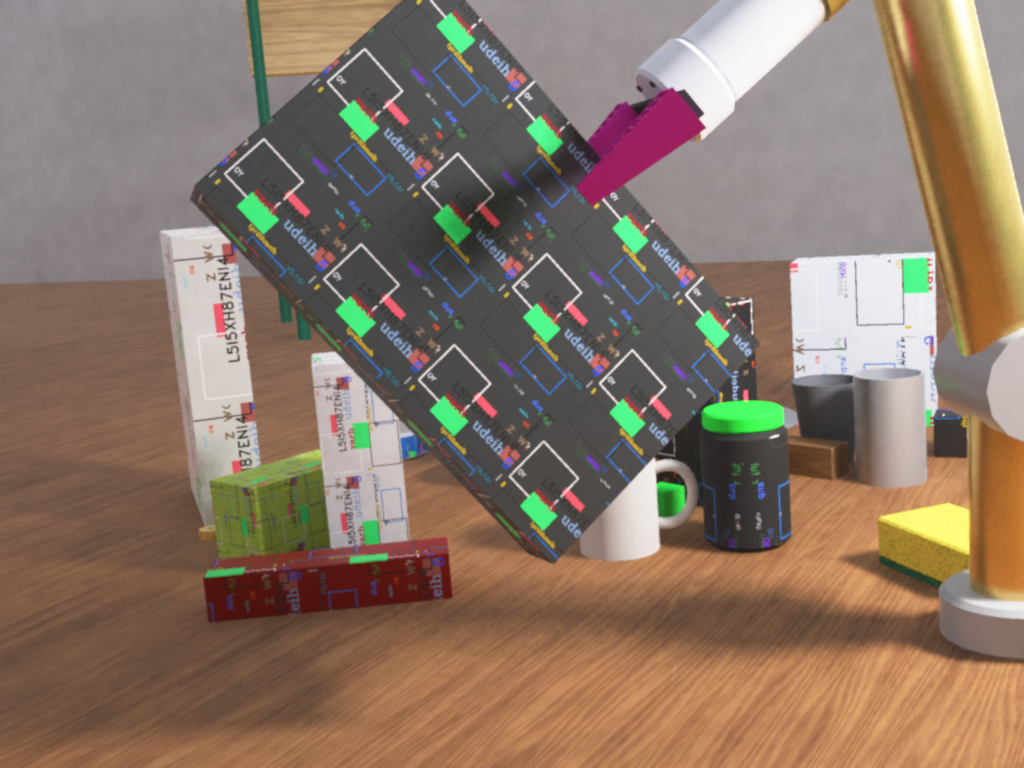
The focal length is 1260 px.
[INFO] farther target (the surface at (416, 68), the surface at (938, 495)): surface at (938, 495)
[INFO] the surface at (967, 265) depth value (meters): 0.8
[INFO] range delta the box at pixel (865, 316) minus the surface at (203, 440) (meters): 0.2
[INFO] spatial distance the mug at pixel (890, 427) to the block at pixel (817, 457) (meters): 0.1
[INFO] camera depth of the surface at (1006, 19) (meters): 3.3
